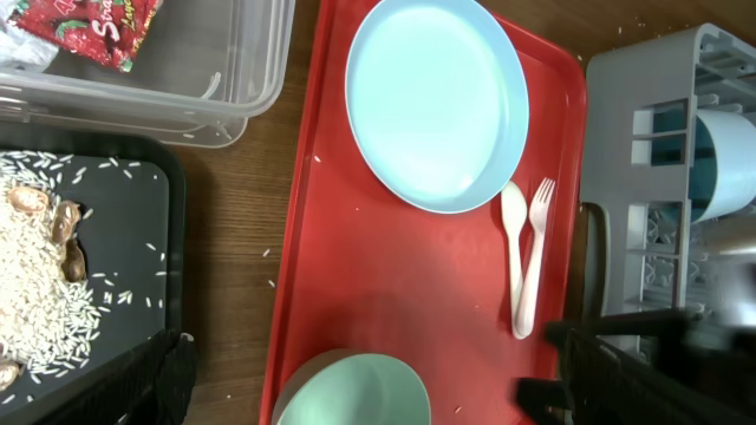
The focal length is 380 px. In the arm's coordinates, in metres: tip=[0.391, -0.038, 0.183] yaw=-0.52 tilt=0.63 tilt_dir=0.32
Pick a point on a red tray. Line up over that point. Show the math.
Red tray: at (395, 282)
Spot straight below the gripper: (255, 258)
Gap right in the image ~ 0.113 m
Gap up in the image ~ -0.024 m
Image right, in the arm's axes = (cos(yaw), sin(yaw)) = (cos(-0.52), sin(-0.52)) = (0.868, -0.497)
Image up, in the arm's axes = (-sin(yaw), cos(yaw)) = (0.497, 0.868)
Move = gap right * image right + gap up * image up = 0.113 * (0.868, -0.497) + (-0.024) * (0.497, 0.868) = (0.086, -0.077) m
Target = tip + move = (0.391, -0.038) + (0.086, -0.077) = (0.477, -0.115) m
Distance to move = sqrt(0.086**2 + (-0.077)**2) = 0.115 m
Lined up before the move (within 0.02 m)? 0.115 >= 0.02, so no
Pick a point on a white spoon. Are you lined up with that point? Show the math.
White spoon: at (513, 200)
Spot straight below the gripper: (255, 258)
Gap right in the image ~ 0.237 m
Gap up in the image ~ 0.048 m
Image right, in the arm's axes = (cos(yaw), sin(yaw)) = (cos(-0.52), sin(-0.52)) = (0.868, -0.497)
Image up, in the arm's axes = (-sin(yaw), cos(yaw)) = (0.497, 0.868)
Move = gap right * image right + gap up * image up = 0.237 * (0.868, -0.497) + 0.048 * (0.497, 0.868) = (0.230, -0.076) m
Target = tip + move = (0.391, -0.038) + (0.230, -0.076) = (0.621, -0.114) m
Distance to move = sqrt(0.230**2 + (-0.076)**2) = 0.242 m
Lined up (within 0.02 m)? 0.242 >= 0.02, so no
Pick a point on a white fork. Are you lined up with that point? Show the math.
White fork: at (541, 200)
Spot straight below the gripper: (255, 258)
Gap right in the image ~ 0.278 m
Gap up in the image ~ 0.050 m
Image right, in the arm's axes = (cos(yaw), sin(yaw)) = (cos(-0.52), sin(-0.52)) = (0.868, -0.497)
Image up, in the arm's axes = (-sin(yaw), cos(yaw)) = (0.497, 0.868)
Move = gap right * image right + gap up * image up = 0.278 * (0.868, -0.497) + 0.050 * (0.497, 0.868) = (0.266, -0.095) m
Target = tip + move = (0.391, -0.038) + (0.266, -0.095) = (0.657, -0.133) m
Distance to move = sqrt(0.266**2 + (-0.095)**2) = 0.282 m
Lined up (within 0.02 m)? 0.282 >= 0.02, so no
